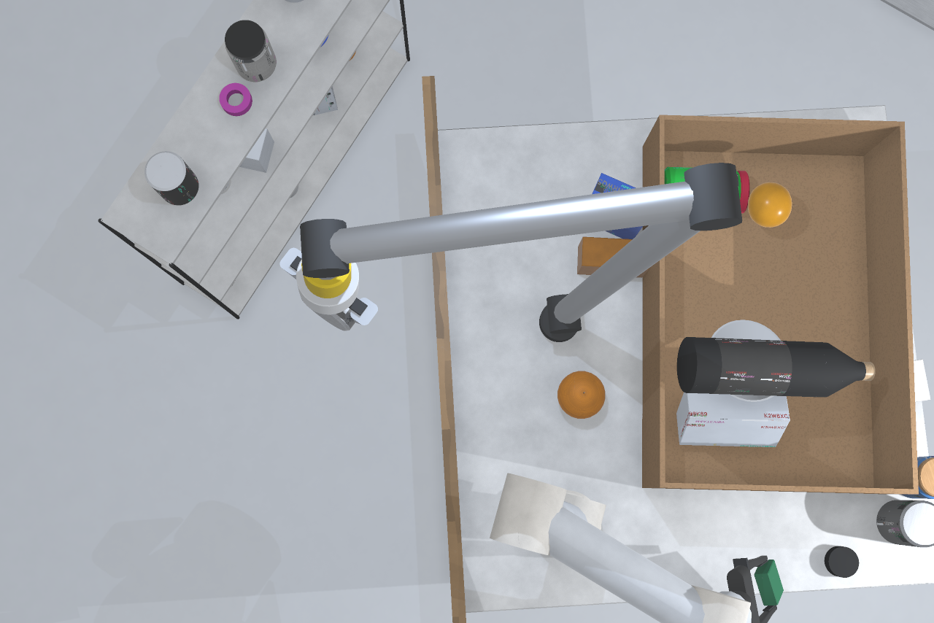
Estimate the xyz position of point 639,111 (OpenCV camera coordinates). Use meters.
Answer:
(0.433, -0.500, 2.820)

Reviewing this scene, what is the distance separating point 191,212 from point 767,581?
3.972ft

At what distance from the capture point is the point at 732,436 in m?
1.86

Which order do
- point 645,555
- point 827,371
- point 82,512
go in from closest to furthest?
point 827,371
point 645,555
point 82,512

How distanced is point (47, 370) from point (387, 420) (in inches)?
32.58

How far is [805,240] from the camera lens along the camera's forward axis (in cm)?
197.2

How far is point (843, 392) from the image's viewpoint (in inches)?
75.97

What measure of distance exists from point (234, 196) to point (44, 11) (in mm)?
941

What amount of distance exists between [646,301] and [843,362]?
336 millimetres

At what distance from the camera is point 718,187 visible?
44.03 inches

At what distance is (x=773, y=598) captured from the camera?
1.78 meters

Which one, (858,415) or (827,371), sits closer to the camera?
(827,371)

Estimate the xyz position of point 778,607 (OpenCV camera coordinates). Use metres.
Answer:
(0.730, 0.692, 2.632)

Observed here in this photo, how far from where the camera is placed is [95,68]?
2.83 metres

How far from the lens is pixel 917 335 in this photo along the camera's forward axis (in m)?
2.74

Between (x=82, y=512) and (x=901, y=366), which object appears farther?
(x=82, y=512)

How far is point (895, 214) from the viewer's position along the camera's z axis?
6.038 feet
